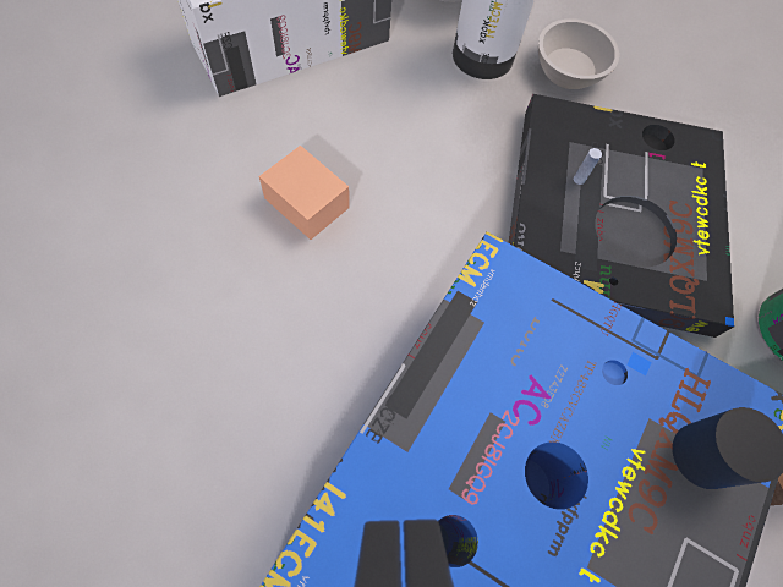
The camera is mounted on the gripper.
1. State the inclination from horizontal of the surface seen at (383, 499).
Around 0°
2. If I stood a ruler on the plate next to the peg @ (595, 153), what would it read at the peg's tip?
Around 27 mm
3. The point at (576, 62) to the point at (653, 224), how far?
Around 149 mm
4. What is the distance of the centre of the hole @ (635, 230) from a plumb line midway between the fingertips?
Around 237 mm
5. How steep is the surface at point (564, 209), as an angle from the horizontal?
Around 0°
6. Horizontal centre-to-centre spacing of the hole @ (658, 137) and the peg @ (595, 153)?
Around 70 mm
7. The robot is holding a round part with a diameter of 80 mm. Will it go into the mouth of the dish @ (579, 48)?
No
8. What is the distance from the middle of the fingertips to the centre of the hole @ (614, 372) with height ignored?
Around 125 mm
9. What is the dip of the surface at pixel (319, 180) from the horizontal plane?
Around 0°
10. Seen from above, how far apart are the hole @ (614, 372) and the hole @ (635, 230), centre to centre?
Around 121 mm
